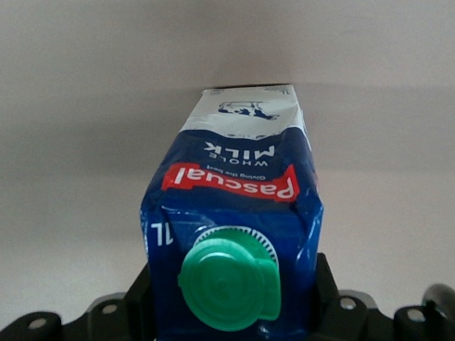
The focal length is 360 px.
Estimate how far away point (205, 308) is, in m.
0.121
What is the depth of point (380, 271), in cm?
38.4
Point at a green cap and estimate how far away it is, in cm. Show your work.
Location: (229, 278)
Edges: (215, 230), (243, 328)
Span in pixels = √((243 − 215)² + (328 − 230)²) = 102 px
Real span ≈ 3.5 cm
Depth = focal length × real span ÷ span in pixels = 360 × 3.5 ÷ 102 = 12.4 cm
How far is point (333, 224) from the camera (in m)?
0.359
